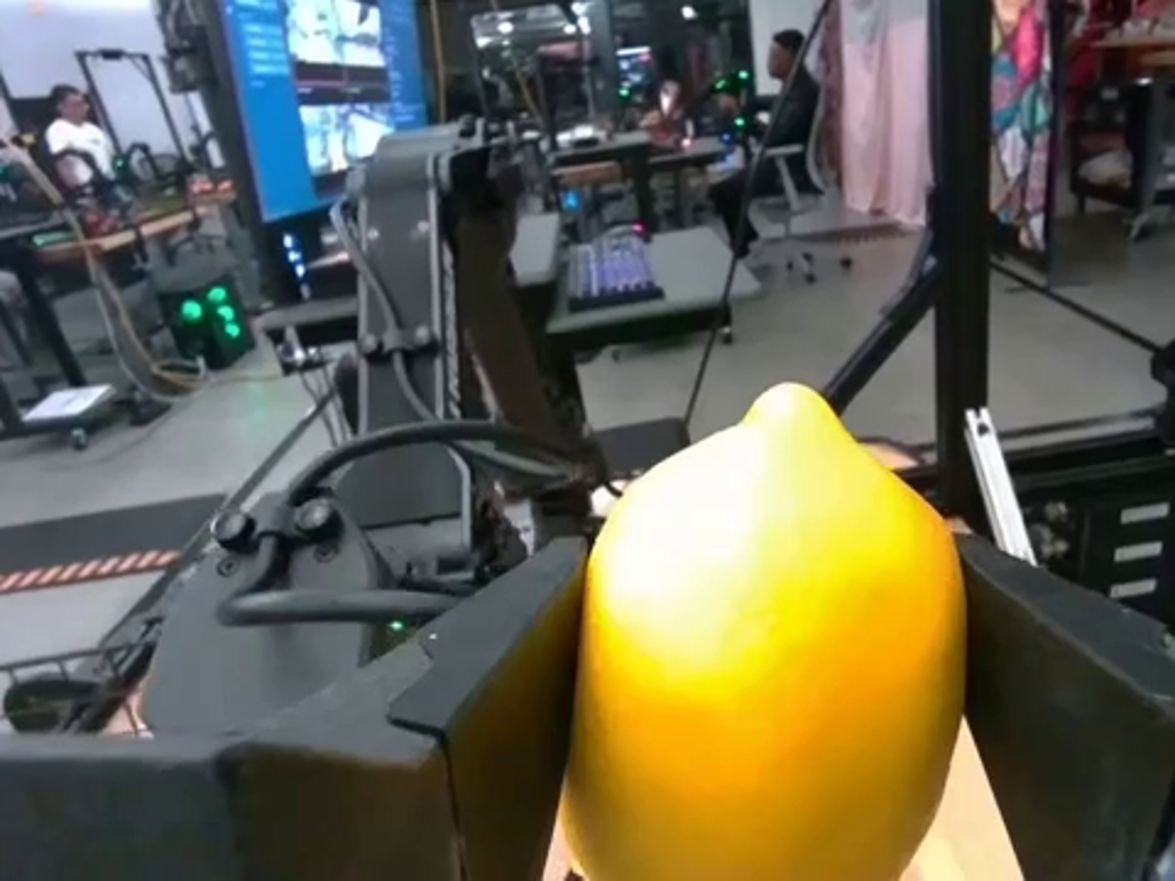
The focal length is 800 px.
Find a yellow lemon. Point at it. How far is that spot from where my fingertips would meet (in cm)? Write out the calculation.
Where the fingertips would meet: pixel (770, 586), depth ≈ 11.0 cm
Yellow lemon: pixel (762, 622), depth ≈ 8.1 cm
Ahead = object depth - fingertip depth = 8.1 - 11.0 = -2.9 cm
Right of the fingertips ≈ -0.3 cm
Down from the fingertips ≈ -0.1 cm
Total distance = √(ahead² + right² + down²) = √((-2.9)² + (-0.3)² + (-0.1)²) = 2.9 cm
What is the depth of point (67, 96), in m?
3.627
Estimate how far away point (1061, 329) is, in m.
3.435
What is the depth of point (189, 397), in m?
3.841
